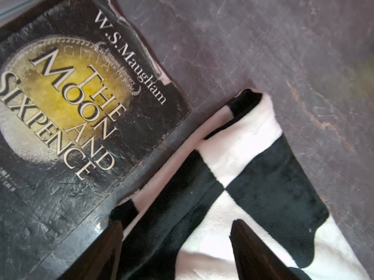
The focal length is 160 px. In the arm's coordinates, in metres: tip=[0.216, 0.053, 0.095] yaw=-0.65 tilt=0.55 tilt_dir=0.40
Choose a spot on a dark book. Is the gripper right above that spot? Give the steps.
Dark book: at (63, 121)
Spot straight below the gripper: (158, 193)
Gap right in the image ≈ -0.081 m
Gap up in the image ≈ 0.064 m
Image right, in the arm's axes = (cos(yaw), sin(yaw)) = (cos(-0.65), sin(-0.65)) = (0.796, -0.605)
Image up, in the arm's axes = (-sin(yaw), cos(yaw)) = (0.605, 0.796)
Move = gap right · image right + gap up · image up = -0.081 · (0.796, -0.605) + 0.064 · (0.605, 0.796) = (-0.026, 0.100) m
Goal = tip + move = (0.216, 0.053) + (-0.026, 0.100) = (0.190, 0.153) m
Length of the move = √((-0.026)² + 0.100²) = 0.103 m
Lined up (within 0.02 m)? 0.103 ≥ 0.02, so no
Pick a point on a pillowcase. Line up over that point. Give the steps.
Pillowcase: at (258, 174)
Spot straight below the gripper: (158, 193)
Gap right in the image ≈ 0.132 m
Gap up in the image ≈ 0.006 m
Image right, in the arm's axes = (cos(yaw), sin(yaw)) = (cos(-0.65), sin(-0.65)) = (0.796, -0.605)
Image up, in the arm's axes = (-sin(yaw), cos(yaw)) = (0.605, 0.796)
Move = gap right · image right + gap up · image up = 0.132 · (0.796, -0.605) + 0.006 · (0.605, 0.796) = (0.109, -0.075) m
Goal = tip + move = (0.216, 0.053) + (0.109, -0.075) = (0.325, -0.022) m
Length of the move = √(0.109² + (-0.075)²) = 0.132 m
Lined up to begin with (within 0.02 m)? 0.132 ≥ 0.02, so no
